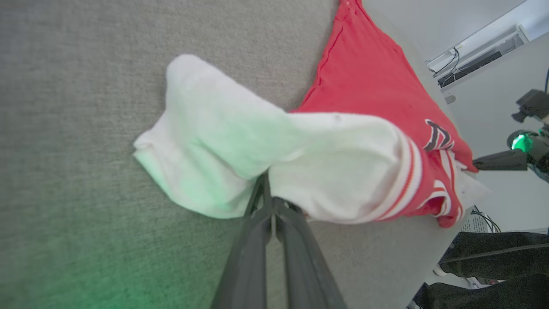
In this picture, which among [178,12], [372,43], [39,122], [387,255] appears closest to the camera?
[39,122]

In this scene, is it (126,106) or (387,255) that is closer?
(126,106)

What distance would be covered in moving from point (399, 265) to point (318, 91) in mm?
168

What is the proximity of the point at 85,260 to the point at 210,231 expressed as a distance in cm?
4.9

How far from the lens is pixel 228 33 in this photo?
0.478 ft

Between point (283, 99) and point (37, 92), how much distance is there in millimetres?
130

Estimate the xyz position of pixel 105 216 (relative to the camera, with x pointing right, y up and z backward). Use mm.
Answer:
(-69, -28, -85)

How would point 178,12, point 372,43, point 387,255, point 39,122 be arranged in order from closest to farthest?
1. point 39,122
2. point 178,12
3. point 387,255
4. point 372,43

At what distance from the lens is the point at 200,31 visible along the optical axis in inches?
5.31

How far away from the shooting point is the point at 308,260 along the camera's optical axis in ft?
0.21

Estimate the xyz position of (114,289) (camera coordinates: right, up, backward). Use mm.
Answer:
(-63, -56, -81)

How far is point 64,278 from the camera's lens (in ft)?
0.24

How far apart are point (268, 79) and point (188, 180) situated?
3.68 inches

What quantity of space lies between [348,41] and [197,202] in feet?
0.76

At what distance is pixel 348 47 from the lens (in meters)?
0.23

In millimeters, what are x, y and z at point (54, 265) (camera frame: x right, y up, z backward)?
(-81, -43, -73)

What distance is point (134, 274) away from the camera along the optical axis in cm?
8.6

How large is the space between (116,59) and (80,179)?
0.06 metres

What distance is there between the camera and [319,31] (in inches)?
8.28

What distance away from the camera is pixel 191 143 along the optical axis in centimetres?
9.4

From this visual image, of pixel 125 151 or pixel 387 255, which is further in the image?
pixel 387 255

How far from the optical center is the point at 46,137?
0.08 m
